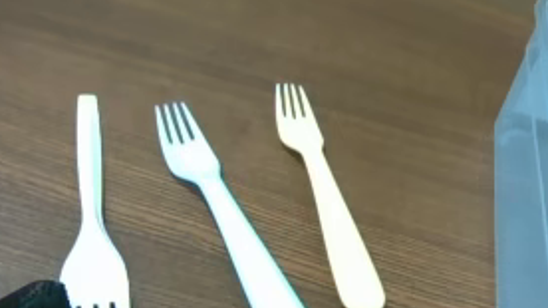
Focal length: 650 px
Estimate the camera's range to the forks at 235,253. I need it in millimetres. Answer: approximately 310 mm
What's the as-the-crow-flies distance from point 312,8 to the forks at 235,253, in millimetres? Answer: approximately 260 mm
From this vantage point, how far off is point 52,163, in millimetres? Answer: approximately 336 mm
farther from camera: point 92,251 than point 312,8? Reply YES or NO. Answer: NO
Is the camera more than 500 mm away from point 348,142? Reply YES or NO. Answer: NO
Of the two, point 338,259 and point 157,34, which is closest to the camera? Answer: point 338,259
